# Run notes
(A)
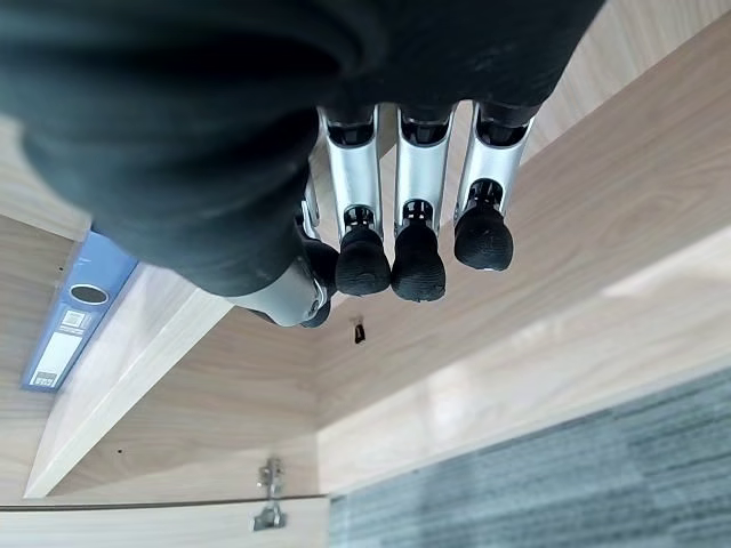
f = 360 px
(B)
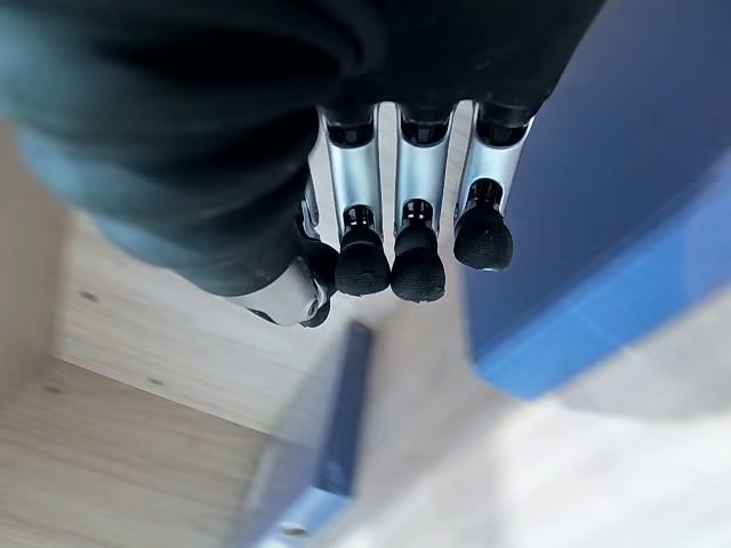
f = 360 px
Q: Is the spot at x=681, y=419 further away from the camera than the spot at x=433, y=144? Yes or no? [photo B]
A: Yes
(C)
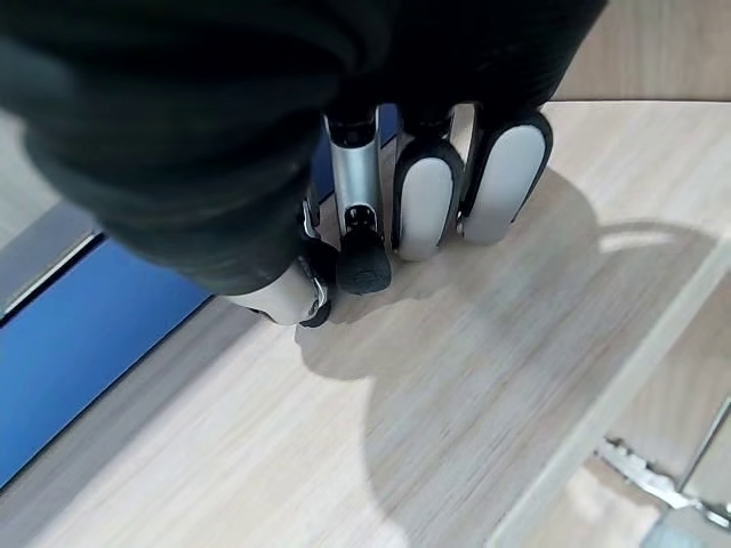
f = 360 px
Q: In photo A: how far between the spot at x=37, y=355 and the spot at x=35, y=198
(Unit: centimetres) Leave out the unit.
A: 23.1
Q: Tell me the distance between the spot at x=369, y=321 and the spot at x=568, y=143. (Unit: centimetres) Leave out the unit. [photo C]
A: 10.0
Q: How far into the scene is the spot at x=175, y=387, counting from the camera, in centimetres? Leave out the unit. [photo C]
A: 15.0
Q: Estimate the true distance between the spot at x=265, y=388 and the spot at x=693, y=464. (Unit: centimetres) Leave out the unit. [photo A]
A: 55.9
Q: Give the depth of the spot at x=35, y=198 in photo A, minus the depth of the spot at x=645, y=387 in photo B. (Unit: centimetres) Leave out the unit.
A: 30.8
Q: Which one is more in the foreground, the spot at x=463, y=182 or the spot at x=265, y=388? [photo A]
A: spot at x=463, y=182
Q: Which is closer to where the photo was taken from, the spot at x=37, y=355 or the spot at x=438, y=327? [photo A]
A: spot at x=37, y=355
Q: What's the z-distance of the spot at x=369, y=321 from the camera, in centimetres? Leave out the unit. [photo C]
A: 12.5
